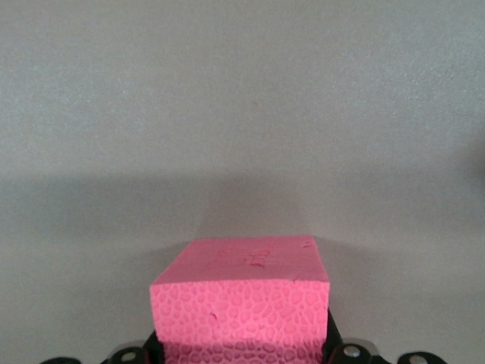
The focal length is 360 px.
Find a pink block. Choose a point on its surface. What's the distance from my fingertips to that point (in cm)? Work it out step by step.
Where the fingertips would meet: at (249, 318), depth ≈ 16.4 cm
Pink block: at (241, 302), depth ≈ 11.9 cm
Forward = object depth − fingertip depth = 11.9 − 16.4 = -4.5 cm
Right of the fingertips ≈ 0.0 cm
Down from the fingertips ≈ -2.2 cm
Distance = √(forward² + right² + down²) = √((-4.5)² + 0.0² + (-2.2)²) = 5.0 cm
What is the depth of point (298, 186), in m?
0.174
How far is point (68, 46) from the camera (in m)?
0.168
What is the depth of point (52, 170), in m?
0.176
